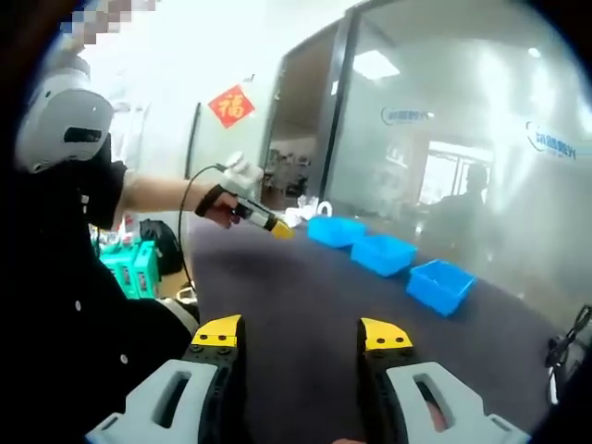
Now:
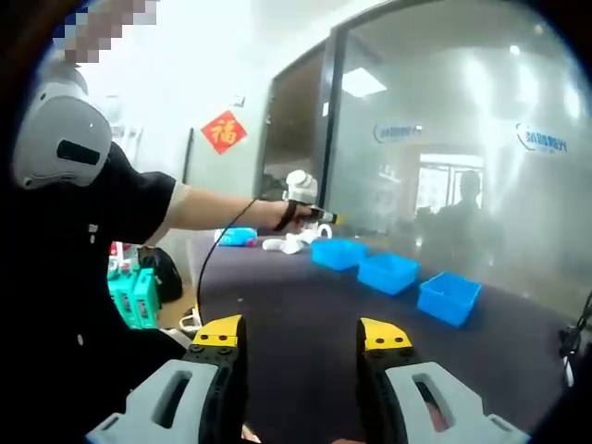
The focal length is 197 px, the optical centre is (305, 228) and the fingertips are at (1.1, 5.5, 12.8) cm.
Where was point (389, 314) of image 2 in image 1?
[378, 294]
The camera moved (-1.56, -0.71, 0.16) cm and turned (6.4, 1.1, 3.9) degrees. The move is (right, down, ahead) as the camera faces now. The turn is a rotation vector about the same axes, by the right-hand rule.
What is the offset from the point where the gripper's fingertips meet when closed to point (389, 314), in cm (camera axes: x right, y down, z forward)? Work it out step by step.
Same point in image 1: (378, 294)
Lens distortion: too large to triangulate
Estimated depth ≈ 31.7 cm
Right of the camera ≈ 15.6 cm
Down from the camera ≈ 16.0 cm
Offset = (right, down, depth) − fingertips = (15.6, 16.0, 31.7) − (1.1, 5.5, 12.8) = (14.5, 10.5, 18.9) cm
Would closing now pinch that exact spot? no
